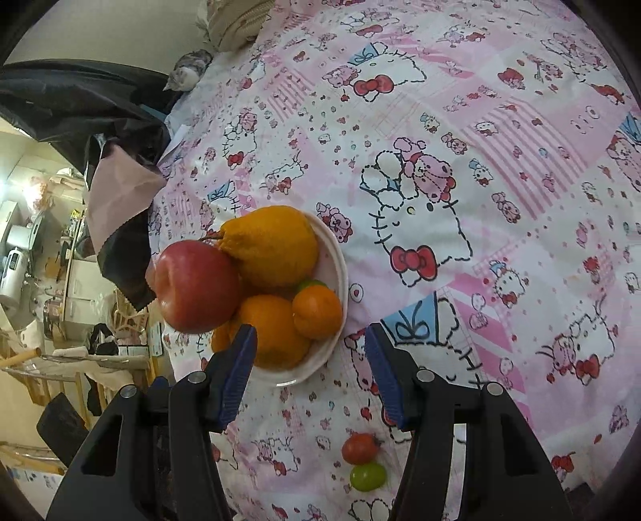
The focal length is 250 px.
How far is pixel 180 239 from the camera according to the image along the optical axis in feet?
1.50

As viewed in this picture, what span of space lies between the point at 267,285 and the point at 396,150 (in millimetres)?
184

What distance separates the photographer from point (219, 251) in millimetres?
200

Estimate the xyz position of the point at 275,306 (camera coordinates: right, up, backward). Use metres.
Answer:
(-0.030, -0.035, -0.213)

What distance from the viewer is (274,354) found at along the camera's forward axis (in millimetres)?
205

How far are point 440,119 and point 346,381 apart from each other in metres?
0.27

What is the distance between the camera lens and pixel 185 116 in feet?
2.39

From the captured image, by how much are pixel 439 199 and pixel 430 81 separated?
0.14m

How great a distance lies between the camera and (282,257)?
214 millimetres

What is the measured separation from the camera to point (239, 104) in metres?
0.43

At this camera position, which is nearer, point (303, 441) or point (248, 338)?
point (248, 338)

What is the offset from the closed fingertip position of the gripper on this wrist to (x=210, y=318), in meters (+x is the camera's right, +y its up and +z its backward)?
(-0.082, -0.006, -0.054)

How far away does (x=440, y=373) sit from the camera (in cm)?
16.4

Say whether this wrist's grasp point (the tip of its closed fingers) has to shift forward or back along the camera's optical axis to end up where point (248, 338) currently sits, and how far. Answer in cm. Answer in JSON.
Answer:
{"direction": "back", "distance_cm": 2.2}

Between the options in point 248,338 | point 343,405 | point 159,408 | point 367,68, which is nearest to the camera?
point 159,408

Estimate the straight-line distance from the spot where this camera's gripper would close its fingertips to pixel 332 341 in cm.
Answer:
8.6

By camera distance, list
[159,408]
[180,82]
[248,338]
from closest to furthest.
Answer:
[159,408] → [248,338] → [180,82]

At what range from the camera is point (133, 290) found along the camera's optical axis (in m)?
0.53

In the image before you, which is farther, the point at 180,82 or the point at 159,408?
the point at 180,82

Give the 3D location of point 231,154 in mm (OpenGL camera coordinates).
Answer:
(-148, 208, -412)

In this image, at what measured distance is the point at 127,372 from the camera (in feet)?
3.74

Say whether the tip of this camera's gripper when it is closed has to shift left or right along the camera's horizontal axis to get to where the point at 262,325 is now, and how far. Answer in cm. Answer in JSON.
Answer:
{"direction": "left", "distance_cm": 4.2}

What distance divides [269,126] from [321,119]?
0.374 ft

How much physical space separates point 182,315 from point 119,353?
220.9 centimetres

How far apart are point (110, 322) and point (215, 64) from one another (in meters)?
2.11

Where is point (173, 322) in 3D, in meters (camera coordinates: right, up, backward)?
(-0.111, -0.045, -0.174)

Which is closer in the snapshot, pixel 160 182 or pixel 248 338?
pixel 248 338
